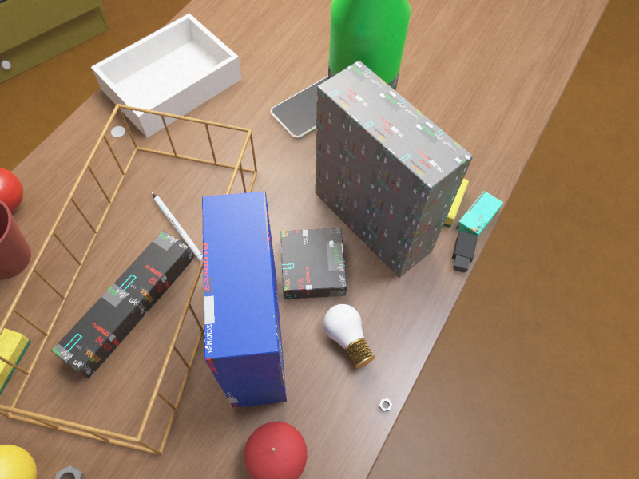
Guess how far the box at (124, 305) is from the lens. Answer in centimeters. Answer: 65.0cm.
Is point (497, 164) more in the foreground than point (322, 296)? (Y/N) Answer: N.
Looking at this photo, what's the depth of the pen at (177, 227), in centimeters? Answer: 73.1cm.
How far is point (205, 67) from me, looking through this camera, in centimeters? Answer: 87.5cm.
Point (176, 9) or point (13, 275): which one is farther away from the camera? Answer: Point (176, 9).
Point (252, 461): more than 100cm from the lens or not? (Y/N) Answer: N.
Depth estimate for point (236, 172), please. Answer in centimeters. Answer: 67.0cm.
